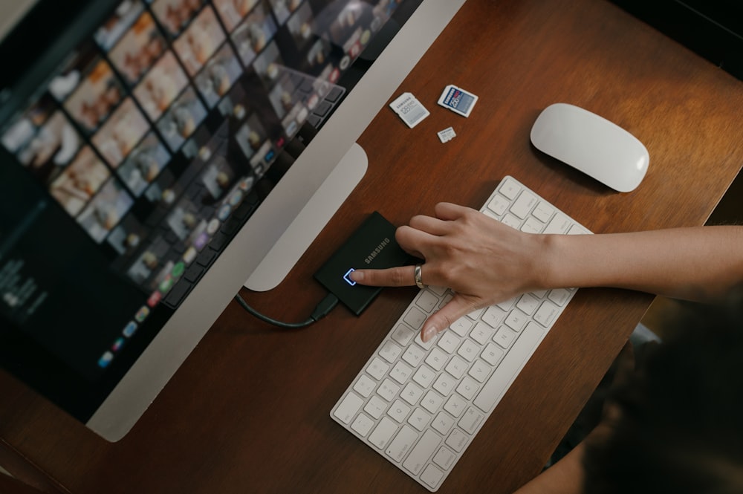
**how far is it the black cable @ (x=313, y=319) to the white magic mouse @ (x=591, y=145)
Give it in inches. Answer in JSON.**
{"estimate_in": 11.9}

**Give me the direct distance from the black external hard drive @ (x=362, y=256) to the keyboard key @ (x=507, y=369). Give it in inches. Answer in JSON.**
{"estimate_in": 6.5}

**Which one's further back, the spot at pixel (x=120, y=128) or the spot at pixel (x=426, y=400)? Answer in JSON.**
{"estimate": "spot at pixel (x=426, y=400)"}

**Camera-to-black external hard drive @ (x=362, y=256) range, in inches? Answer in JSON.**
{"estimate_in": 30.7}

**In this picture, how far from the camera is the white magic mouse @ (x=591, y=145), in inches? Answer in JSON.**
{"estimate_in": 30.8}

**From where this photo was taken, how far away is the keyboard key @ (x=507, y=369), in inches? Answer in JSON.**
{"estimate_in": 29.2}

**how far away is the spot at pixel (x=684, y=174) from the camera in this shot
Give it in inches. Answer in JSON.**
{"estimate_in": 31.3}

